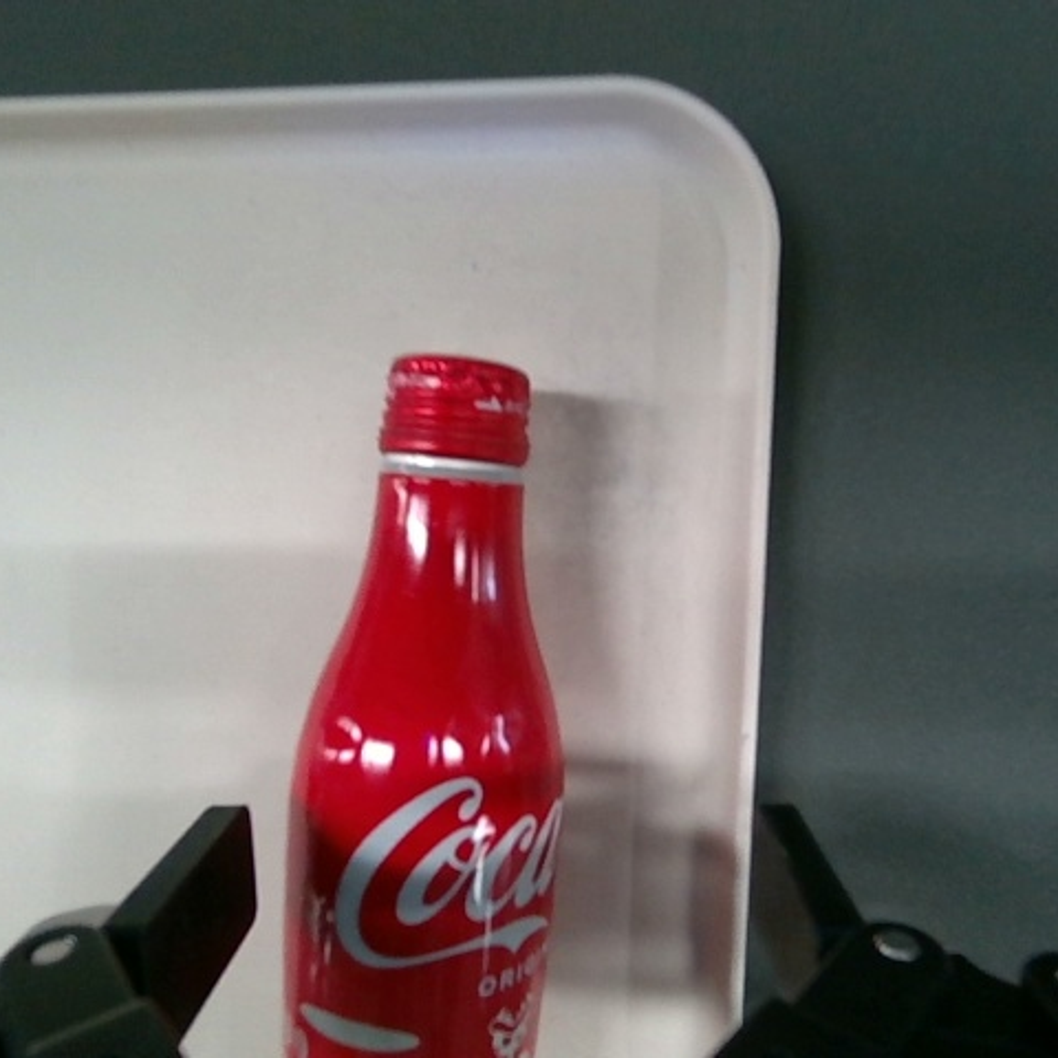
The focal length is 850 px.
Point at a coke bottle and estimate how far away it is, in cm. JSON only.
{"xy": [428, 772], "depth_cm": 14.3}
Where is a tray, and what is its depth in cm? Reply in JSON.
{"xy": [124, 314], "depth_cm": 20.9}
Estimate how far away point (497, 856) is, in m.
0.147
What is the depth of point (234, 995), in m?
0.204
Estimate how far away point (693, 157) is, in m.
0.186
